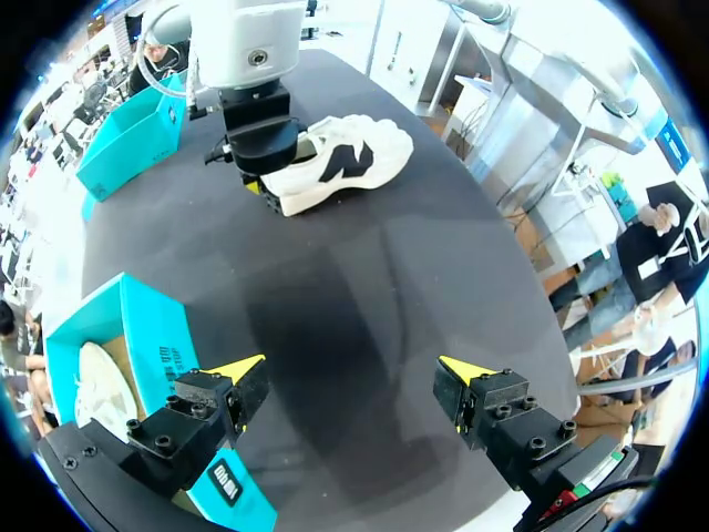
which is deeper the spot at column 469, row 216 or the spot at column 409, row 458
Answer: Between the spot at column 469, row 216 and the spot at column 409, row 458, the object deeper in the scene is the spot at column 469, row 216.
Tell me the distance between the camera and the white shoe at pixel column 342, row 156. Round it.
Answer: The distance between the lens and the white shoe at pixel column 342, row 156 is 13 inches.
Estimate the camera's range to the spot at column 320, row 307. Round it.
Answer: Relative to the camera, the spot at column 320, row 307 sits at a depth of 13 inches.
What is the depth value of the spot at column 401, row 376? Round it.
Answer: The range from the camera to the spot at column 401, row 376 is 12 inches.
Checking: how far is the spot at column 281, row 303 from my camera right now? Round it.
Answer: The spot at column 281, row 303 has a depth from the camera of 13 inches.
